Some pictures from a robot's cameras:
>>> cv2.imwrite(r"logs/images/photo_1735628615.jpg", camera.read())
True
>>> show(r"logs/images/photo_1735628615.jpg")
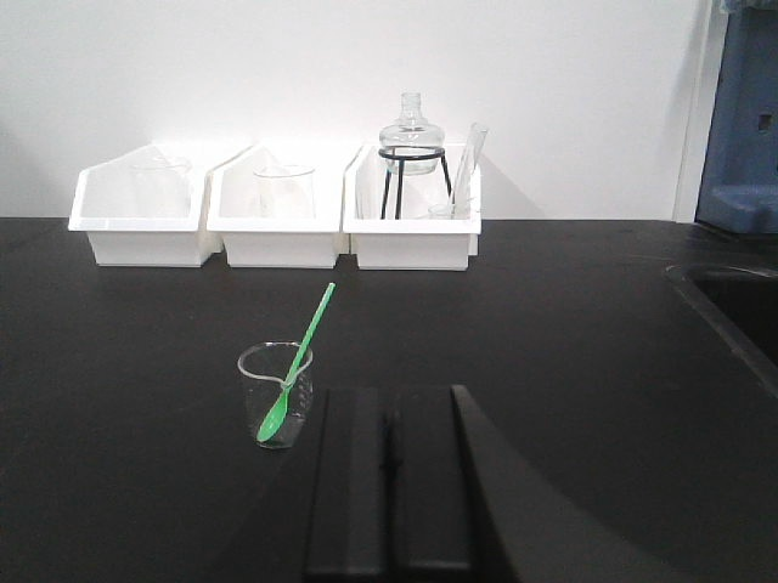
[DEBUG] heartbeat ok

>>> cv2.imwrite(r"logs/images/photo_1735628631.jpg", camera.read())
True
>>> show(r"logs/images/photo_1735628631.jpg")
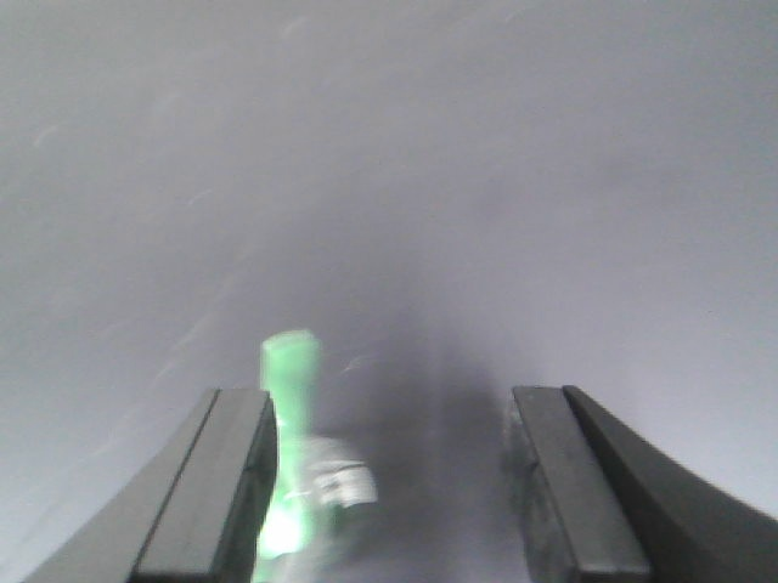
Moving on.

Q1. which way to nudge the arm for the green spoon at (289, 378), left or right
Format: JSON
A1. {"answer": "left"}

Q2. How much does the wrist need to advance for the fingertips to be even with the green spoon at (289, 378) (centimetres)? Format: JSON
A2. {"answer_cm": 9.2}

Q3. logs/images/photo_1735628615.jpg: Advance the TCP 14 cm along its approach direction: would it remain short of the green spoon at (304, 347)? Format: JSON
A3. {"answer": true}

